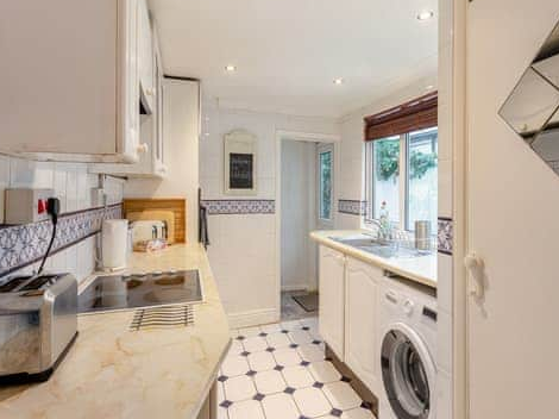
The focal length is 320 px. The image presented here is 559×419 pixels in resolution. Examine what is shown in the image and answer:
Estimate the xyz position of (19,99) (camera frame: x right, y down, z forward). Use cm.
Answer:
(-58, -25, 76)

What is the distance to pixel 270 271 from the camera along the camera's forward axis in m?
3.28

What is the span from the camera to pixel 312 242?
428 centimetres

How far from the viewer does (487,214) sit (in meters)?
1.01

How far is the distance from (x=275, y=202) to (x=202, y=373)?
254 centimetres

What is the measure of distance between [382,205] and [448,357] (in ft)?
5.59

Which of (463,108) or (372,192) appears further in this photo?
(372,192)

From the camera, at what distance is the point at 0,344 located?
717 millimetres

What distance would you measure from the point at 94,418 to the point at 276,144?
283 centimetres

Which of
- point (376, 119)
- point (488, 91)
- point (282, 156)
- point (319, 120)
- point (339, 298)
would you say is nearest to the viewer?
point (488, 91)

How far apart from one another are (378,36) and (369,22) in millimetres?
175

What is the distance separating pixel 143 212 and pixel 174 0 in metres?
1.45

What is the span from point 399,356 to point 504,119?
121cm

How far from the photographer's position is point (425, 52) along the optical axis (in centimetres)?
186

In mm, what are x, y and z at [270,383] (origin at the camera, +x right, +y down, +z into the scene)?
(-44, 1156, 2235)

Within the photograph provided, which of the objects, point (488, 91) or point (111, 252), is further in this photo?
point (111, 252)

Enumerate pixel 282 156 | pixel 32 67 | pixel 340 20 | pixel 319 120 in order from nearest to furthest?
pixel 32 67, pixel 340 20, pixel 319 120, pixel 282 156

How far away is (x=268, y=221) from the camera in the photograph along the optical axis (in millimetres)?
3265

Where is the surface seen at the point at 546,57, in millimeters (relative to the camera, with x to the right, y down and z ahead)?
(743, -421, 810)

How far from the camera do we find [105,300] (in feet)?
4.19

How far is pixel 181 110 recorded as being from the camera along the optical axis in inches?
95.3

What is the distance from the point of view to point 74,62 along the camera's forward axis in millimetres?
755

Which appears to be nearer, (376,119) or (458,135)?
(458,135)
